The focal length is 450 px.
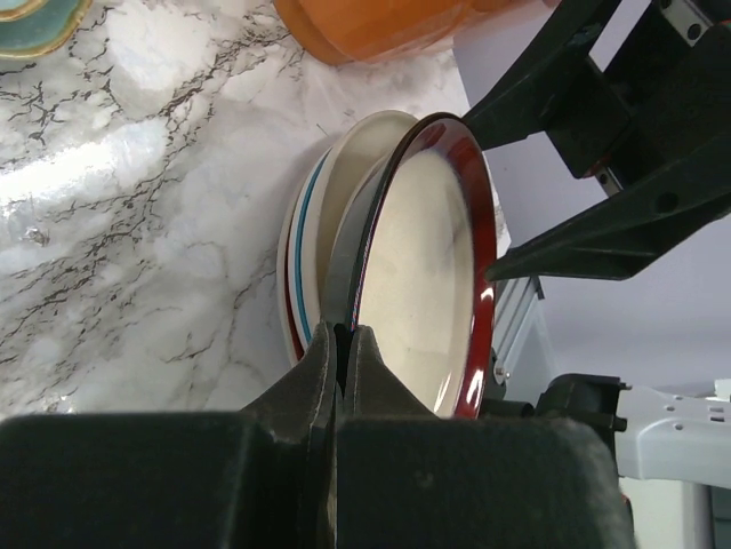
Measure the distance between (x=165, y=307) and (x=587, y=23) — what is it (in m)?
0.240

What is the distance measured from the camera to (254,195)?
27.5 centimetres

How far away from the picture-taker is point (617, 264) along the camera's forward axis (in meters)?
0.227

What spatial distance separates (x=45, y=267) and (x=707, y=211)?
27.5 cm

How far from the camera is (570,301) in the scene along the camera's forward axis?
683mm

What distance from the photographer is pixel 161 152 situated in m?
0.229

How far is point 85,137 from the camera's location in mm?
200

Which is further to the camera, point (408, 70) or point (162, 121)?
point (408, 70)

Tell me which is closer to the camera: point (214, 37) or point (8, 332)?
point (8, 332)

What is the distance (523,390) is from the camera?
613 millimetres

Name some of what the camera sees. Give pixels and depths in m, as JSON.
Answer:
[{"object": "plate", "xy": [423, 263], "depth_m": 0.240}]

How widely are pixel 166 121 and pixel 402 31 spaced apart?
0.158 metres

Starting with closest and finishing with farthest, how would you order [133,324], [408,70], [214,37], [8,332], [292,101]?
[8,332]
[133,324]
[214,37]
[292,101]
[408,70]

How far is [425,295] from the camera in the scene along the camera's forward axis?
0.244 m

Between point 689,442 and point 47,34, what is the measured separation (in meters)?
0.446

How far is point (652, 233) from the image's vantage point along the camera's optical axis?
0.208 metres

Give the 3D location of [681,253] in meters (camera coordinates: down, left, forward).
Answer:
(-0.035, -0.412, 0.583)

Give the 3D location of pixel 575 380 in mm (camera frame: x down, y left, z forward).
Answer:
(92, -189, 407)
